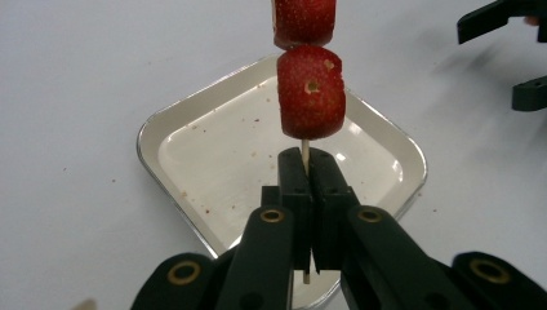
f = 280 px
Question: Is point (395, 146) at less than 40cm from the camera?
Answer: yes

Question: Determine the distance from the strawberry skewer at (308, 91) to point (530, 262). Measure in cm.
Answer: 20.0

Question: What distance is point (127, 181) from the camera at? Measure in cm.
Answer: 17.6

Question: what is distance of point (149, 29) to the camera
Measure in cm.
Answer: 25.7

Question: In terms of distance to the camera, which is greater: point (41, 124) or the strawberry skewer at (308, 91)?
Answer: point (41, 124)

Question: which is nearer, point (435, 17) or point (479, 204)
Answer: point (479, 204)

